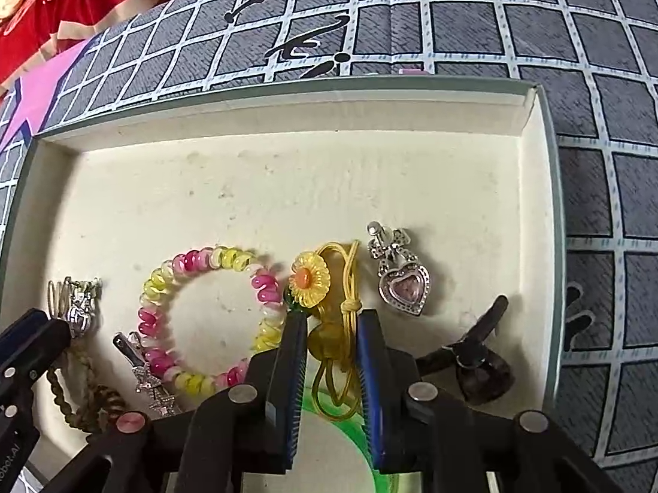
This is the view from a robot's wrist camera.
Q1. Tell me the distance between the shallow cream-lined tray located at (276, 172) and the sunflower charm located at (309, 280). Report lengths in cm. Return JSON.
A1. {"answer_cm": 6}

Q2. Out of the sunflower charm located at (309, 280) and the shallow cream-lined tray, which one is the farther away? Return JSON.
A2. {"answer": "shallow cream-lined tray"}

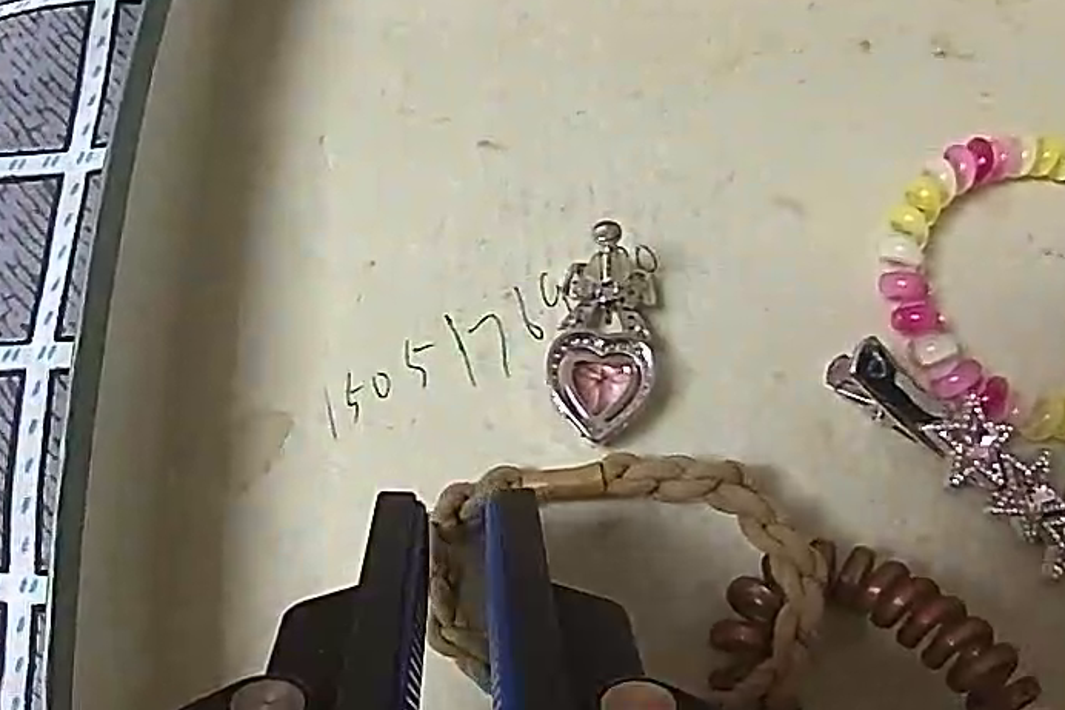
Q3. Tell me the distance between the star hair clip located at (1019, 490) and the pink heart pendant located at (600, 379). Report lengths in cm. Return JSON.
A3. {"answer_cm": 8}

Q4. Out of the pink heart pendant and the cream tray, which one is the farther away? Return JSON.
A4. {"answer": "cream tray"}

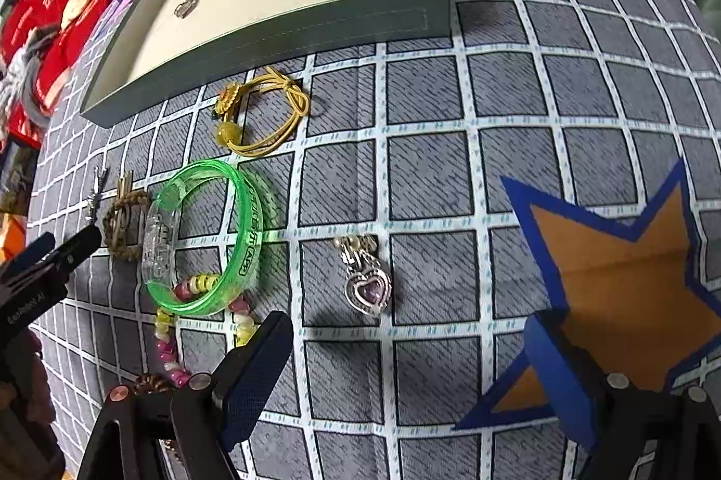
Q5. Tell me the distance between the grey checked cloth located at (578, 72) and the cream square tray located at (272, 2). Report lengths in cm. Return JSON.
A5. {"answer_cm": 19}

Q6. Out of the cream square tray and the silver heart pendant, which one is the farther away? Return JSON.
A6. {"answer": "cream square tray"}

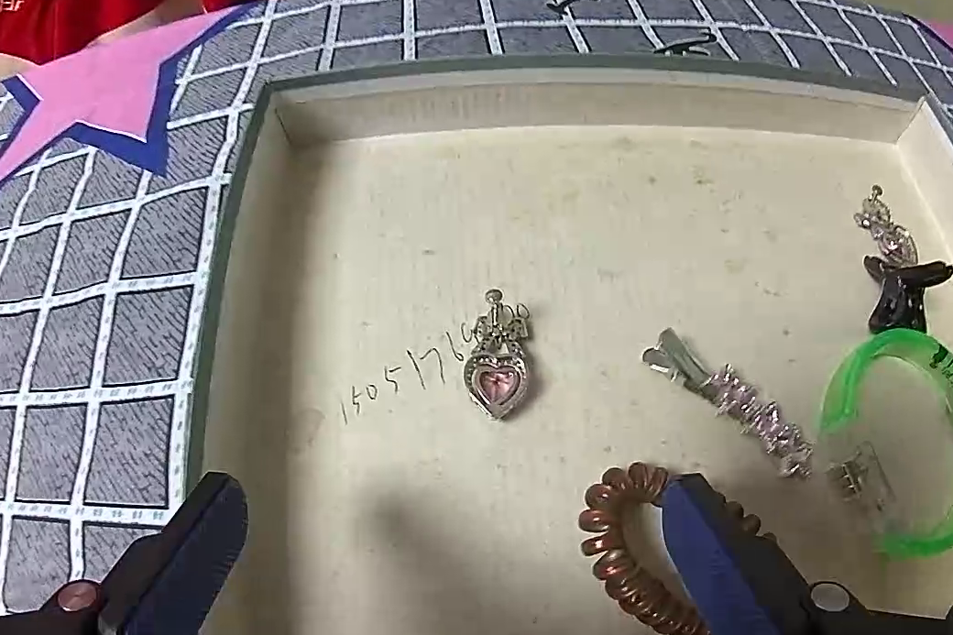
Q7. Tell me the distance between the tray located at (413, 617) and the small pendant located at (495, 373). Report lengths in cm. Return JSON.
A7. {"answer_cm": 7}

Q8. Out of the small pendant located at (495, 373) and the tray, which one is the farther away? Return JSON.
A8. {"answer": "small pendant"}

